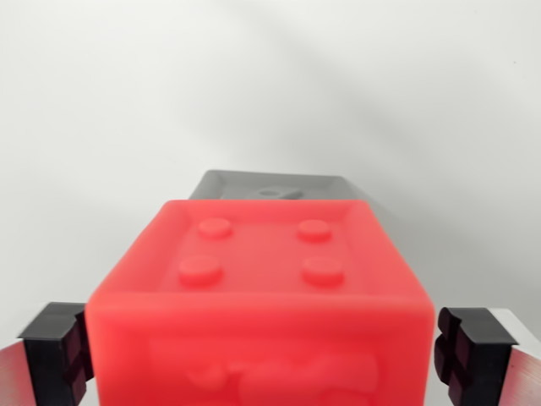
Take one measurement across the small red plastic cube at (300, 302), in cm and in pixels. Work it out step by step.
Actual span: about 5.4 cm
Opposite edges: (89, 302), (430, 302)
Apparent span = 430 - 89 = 341 px
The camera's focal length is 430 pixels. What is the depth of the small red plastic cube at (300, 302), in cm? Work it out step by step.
Depth = focal length * actual span / apparent span = 430 * 5.4 / 341 = 6.8 cm
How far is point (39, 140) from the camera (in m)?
0.163
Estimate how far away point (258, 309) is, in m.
0.068
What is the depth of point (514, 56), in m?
0.155
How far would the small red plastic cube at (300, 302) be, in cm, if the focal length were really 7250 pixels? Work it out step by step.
Depth = focal length * actual span / apparent span = 7250 * 5.4 / 341 = 114.8 cm
